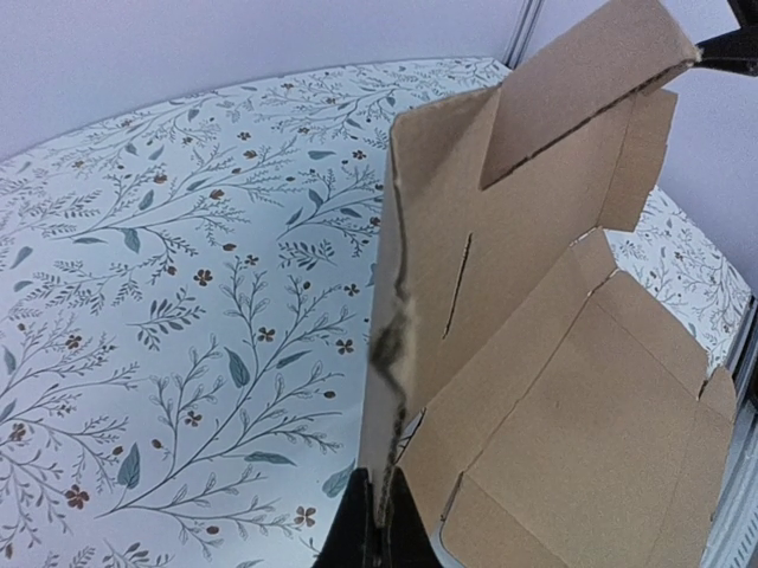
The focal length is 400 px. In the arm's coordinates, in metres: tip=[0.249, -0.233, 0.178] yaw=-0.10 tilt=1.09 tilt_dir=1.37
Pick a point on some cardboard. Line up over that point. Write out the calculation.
Cardboard: at (570, 444)
Going straight down, the gripper lands at: (326, 519)
Gap right in the picture: about 0.189 m
Gap up in the picture: about 0.050 m
Picture right, in the arm's axes = (cos(yaw), sin(yaw)) = (cos(-0.10), sin(-0.10)) = (0.995, -0.100)
Picture up, in the arm's axes = (-sin(yaw), cos(yaw)) = (0.100, 0.995)
Move = gap right * picture right + gap up * picture up = 0.189 * (0.995, -0.100) + 0.050 * (0.100, 0.995) = (0.193, 0.031) m
Target = tip + move = (0.249, -0.233) + (0.193, 0.031) = (0.442, -0.202) m
Distance to move = sqrt(0.193^2 + 0.031^2) = 0.195 m
Lined up already (within 0.02 m)? 0.195 >= 0.02, so no
